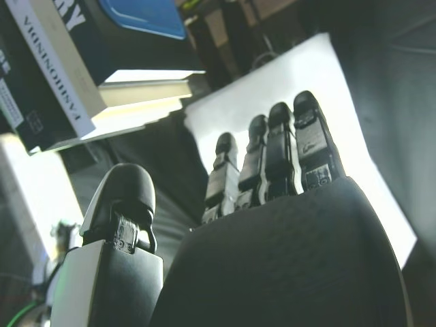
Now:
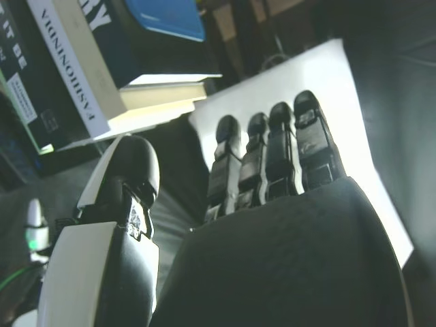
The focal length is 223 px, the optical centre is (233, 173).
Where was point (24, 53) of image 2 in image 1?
[7, 58]
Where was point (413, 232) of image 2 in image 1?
[414, 222]
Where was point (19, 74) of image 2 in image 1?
[4, 79]
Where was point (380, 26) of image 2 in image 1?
[364, 17]
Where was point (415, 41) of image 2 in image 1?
[399, 29]
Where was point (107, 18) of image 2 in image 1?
[81, 17]
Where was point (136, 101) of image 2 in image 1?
[117, 99]
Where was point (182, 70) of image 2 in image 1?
[162, 67]
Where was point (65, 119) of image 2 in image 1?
[51, 120]
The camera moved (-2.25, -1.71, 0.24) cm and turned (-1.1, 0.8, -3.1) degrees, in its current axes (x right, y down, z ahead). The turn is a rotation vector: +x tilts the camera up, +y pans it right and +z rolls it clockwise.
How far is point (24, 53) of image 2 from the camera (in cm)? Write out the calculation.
Match in image 1: (7, 58)
Lens distortion: too large to triangulate
Estimated depth: about 22.9 cm
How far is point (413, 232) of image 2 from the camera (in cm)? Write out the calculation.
Match in image 1: (414, 222)
Lens distortion: small
With the camera's turn undone = (414, 222) rotated by (1.1, -0.8, 3.1) degrees = (405, 226)
Parallax in x = 405 - 413 = -8 px, too small to triangulate
Estimated depth: about 73.8 cm
